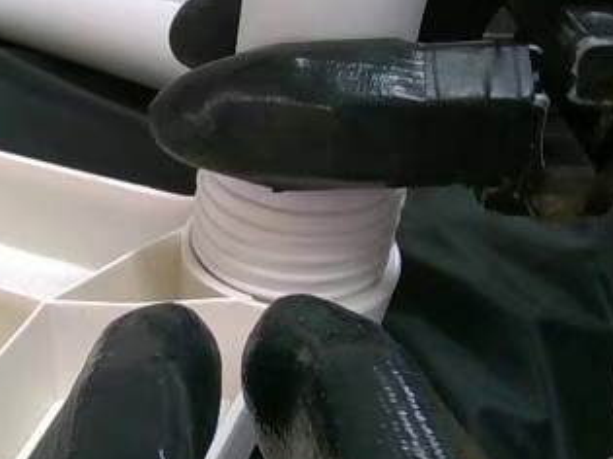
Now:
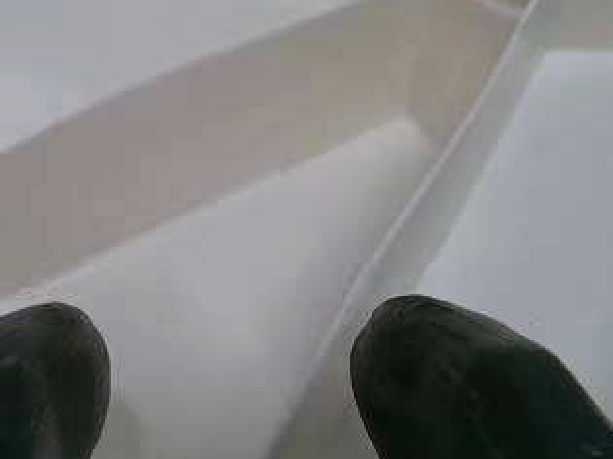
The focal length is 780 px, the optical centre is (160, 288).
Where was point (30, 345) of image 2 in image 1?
on the gripper
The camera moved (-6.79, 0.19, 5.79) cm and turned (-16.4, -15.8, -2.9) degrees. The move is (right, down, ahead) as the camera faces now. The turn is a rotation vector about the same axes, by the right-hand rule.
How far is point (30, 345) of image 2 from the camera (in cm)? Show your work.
Same point in image 1: it moves with the camera, so can't triangulate
Depth ≈ 8.1 cm
